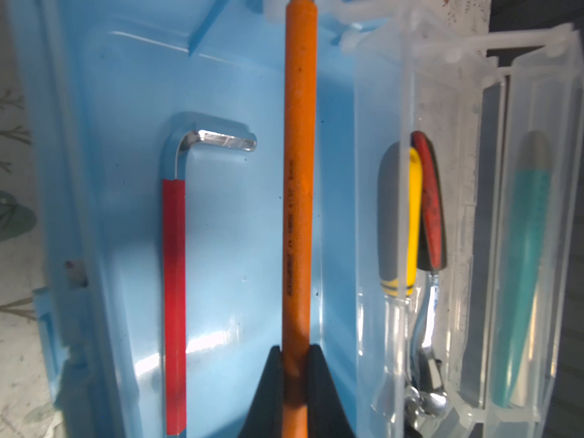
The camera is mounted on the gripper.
- camera depth of point (287, 110): 80 mm
- nearer of point (539, 250) and point (102, 362): Point (102, 362)
- real distance point (539, 250) to point (287, 110): 162 mm
- point (218, 371) depth value: 155 mm
